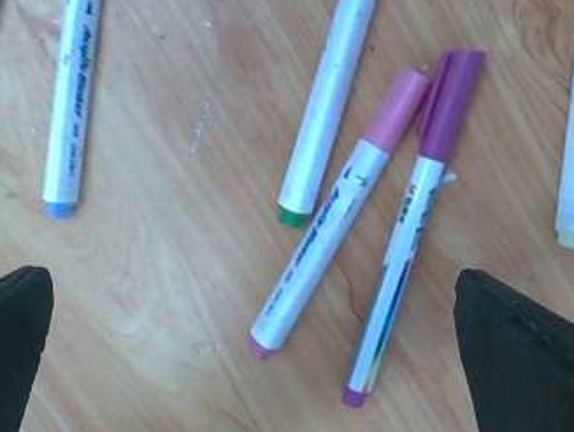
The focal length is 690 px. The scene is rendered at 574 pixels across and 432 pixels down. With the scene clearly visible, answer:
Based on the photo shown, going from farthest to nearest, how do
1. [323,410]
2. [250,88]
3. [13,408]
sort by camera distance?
[323,410] → [250,88] → [13,408]

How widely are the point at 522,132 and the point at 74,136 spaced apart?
0.166 m

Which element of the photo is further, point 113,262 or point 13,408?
point 113,262

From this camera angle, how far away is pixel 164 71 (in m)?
0.256

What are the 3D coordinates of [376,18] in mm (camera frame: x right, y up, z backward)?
(33, 72, -248)

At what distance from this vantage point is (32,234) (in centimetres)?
27.0

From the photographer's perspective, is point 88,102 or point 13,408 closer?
point 13,408

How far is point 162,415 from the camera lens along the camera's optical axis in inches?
11.04

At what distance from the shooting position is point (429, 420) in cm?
27.5

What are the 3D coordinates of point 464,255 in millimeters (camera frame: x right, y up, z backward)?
(68, -15, -262)

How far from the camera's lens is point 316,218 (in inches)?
10.05

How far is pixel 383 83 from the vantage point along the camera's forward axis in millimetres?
252

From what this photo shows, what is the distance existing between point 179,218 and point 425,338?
106 millimetres

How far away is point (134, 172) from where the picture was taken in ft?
0.864

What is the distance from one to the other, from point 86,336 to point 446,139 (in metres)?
0.161

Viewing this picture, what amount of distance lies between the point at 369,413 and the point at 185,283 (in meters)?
0.090

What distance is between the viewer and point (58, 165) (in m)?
0.253

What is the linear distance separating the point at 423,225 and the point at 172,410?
0.413 ft

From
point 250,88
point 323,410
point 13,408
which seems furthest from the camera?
point 323,410

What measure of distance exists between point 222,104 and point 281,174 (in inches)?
1.37

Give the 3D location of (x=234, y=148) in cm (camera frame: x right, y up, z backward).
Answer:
(-2.0, 2.6, -26.0)

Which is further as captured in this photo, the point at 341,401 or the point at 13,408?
the point at 341,401

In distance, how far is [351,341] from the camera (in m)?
0.270
